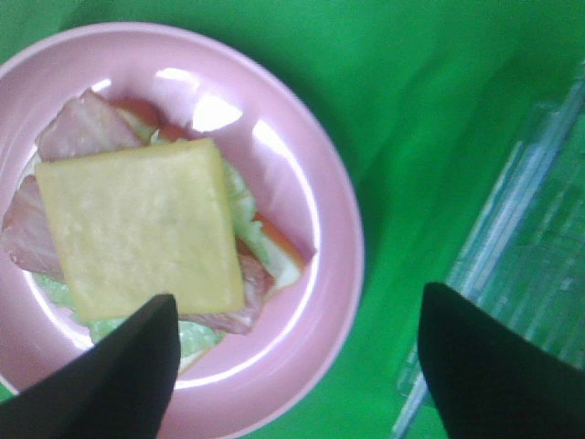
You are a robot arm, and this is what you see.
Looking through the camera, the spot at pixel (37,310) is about 25.1 cm away.
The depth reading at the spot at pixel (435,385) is 10.9 cm.
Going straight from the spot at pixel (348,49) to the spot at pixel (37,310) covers 21.4 cm.
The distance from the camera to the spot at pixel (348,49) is 22.3 cm.
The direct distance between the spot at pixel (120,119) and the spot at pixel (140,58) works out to 3.4 cm.
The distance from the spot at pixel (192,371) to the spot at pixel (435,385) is 18.3 cm.
